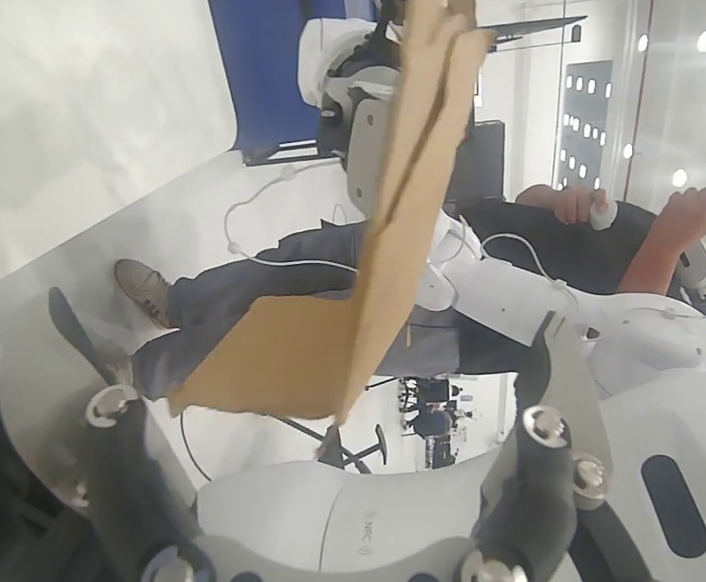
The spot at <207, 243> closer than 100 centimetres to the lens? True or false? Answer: false
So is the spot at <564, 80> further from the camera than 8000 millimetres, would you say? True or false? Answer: false
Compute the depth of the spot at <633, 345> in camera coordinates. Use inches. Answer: 18.1 inches
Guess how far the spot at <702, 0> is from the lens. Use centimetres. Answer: 527.5 centimetres
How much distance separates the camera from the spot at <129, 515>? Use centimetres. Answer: 6.4 centimetres
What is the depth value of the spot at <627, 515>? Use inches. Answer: 11.0 inches
